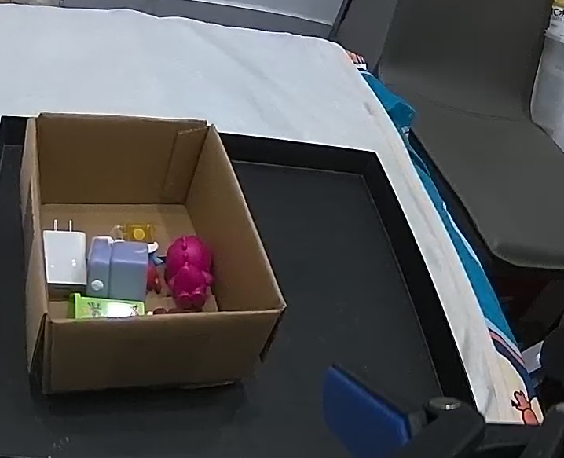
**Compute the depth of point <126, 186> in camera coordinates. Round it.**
About 50 cm from the camera.

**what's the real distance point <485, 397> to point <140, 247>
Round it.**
It's about 34 cm.

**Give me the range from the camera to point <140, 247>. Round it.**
42 cm or so.

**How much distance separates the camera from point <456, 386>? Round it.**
Depth: 50 cm.

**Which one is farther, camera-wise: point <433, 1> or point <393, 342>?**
That's point <433, 1>.

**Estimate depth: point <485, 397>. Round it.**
Looks like 51 cm.

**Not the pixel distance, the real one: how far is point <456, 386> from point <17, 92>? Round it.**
I'd say 54 cm.

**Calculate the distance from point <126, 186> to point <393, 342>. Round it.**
Around 28 cm.

